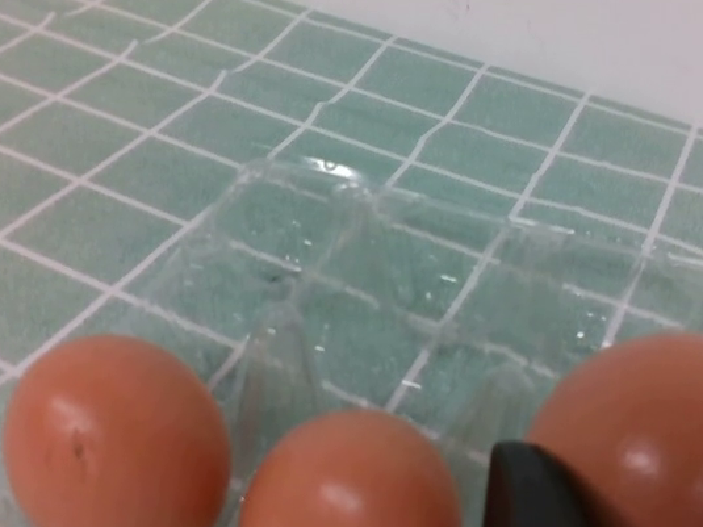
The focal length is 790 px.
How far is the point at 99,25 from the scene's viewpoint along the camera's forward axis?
1.215ft

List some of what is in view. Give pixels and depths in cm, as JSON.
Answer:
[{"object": "held egg", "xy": [676, 448], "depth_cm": 11.5}]

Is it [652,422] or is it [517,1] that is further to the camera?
[517,1]

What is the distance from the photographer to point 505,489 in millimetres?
104

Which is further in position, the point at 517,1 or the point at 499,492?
the point at 517,1

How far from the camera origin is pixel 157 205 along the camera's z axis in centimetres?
28.2

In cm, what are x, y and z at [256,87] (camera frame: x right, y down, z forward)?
(-4.1, -7.6, 34.3)

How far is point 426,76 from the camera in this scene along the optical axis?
36.3cm

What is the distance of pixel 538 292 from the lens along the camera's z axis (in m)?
0.27

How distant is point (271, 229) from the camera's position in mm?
279

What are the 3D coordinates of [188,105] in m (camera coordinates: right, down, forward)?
(-0.067, -0.065, 0.328)

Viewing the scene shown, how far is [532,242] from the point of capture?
28.7 centimetres

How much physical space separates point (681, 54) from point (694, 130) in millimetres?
35

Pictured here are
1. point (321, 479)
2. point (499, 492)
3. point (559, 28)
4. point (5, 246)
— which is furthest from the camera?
point (559, 28)

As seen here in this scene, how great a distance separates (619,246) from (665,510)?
19.1 centimetres

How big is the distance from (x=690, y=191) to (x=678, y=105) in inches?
2.09

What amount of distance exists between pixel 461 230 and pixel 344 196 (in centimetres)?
4.5

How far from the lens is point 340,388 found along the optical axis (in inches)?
9.11
